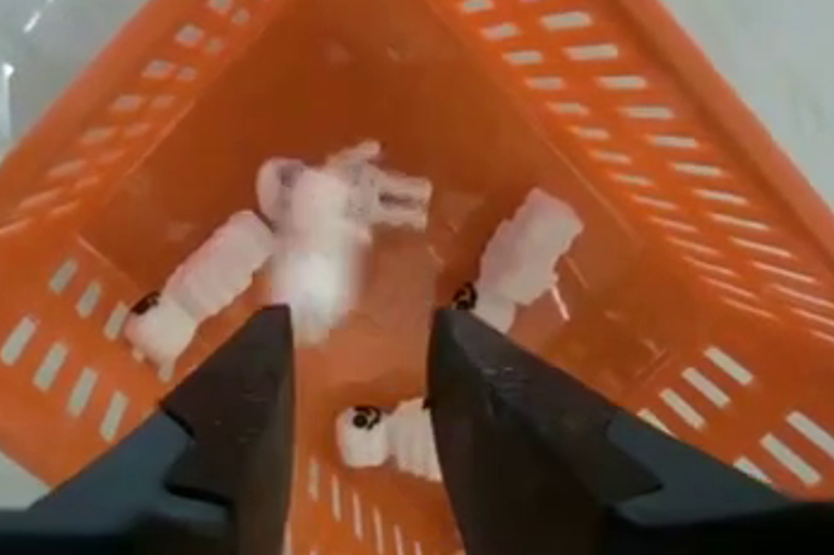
how do i move the hand so it points straight at the orange basket at <455, 152>, left/right and up/down
I need it in centimetres. Use signs: + is right and down. +2.1, -1.1
fingertips to the orange basket at <455, 152>, forward component along the tool axis only (centimetres)? 6.4
